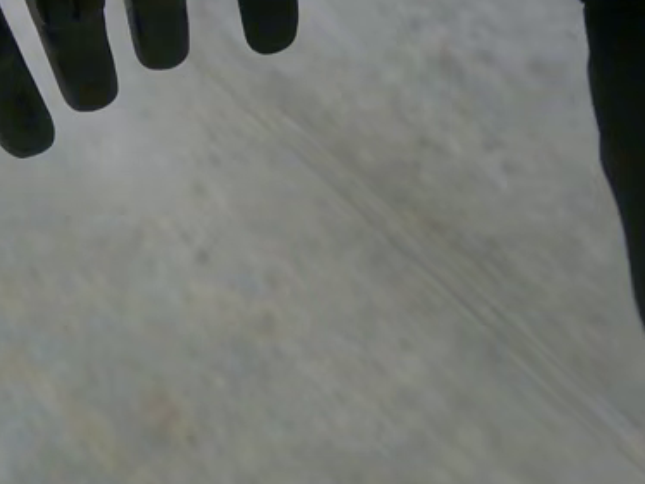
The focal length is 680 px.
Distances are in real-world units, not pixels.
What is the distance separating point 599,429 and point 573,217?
0.582 ft

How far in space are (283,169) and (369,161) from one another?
0.253ft

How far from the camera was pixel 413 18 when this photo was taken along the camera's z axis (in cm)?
66.5

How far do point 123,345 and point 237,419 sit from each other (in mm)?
118

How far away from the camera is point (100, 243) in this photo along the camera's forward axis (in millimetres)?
596

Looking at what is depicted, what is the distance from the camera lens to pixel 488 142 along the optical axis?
2.018 ft

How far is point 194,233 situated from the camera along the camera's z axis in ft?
1.954

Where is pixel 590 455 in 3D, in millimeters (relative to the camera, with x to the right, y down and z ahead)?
(206, 165, 516)

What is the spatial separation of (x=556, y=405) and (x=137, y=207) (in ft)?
1.288

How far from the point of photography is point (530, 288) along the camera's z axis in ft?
1.857

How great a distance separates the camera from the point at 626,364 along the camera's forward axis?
1.774ft

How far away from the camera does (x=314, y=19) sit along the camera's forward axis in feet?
2.195

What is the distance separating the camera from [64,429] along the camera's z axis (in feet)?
1.767

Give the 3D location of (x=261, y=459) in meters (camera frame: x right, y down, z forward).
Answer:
(-0.049, 0.173, 0.524)

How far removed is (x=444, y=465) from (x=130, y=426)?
0.834ft

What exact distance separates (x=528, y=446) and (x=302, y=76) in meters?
0.382

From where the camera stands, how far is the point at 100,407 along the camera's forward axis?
544 mm

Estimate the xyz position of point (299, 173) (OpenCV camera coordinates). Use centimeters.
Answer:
(-2.1, -6.0, 61.2)
